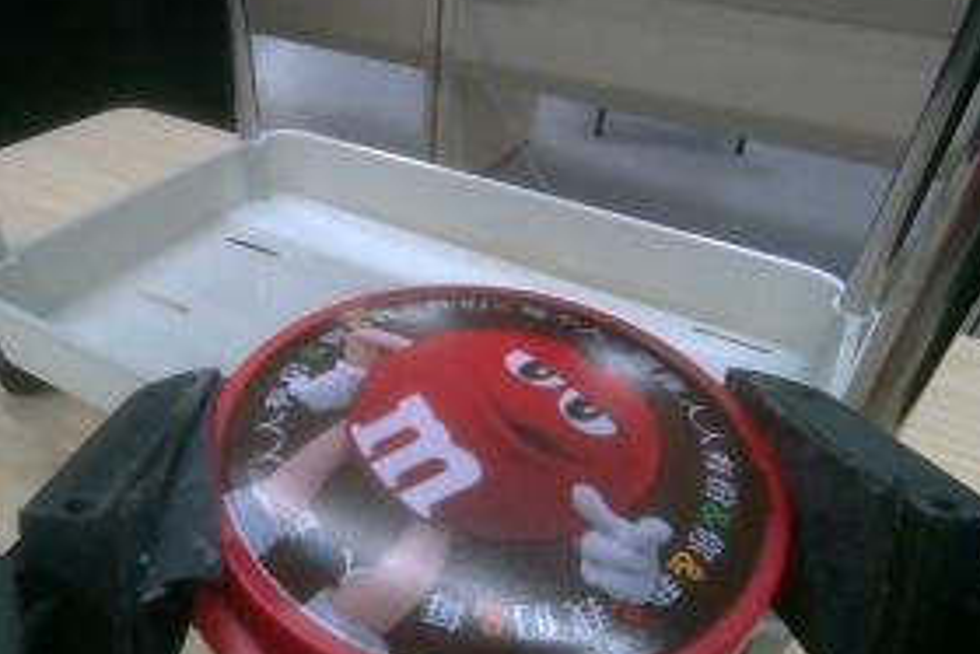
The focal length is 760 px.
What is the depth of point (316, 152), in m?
0.43
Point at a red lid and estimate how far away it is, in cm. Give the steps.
Pixel: (509, 522)
Edge pixels: (222, 508), (780, 554)
Apparent size = √((780 - 222)² + (554 - 508)²) = 560 px
Real size ≈ 5.6 cm
Distance = focal length · real size / apparent size = 760 · 5.6 / 560 = 7.6 cm
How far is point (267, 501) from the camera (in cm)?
7.6
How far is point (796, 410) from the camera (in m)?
0.09
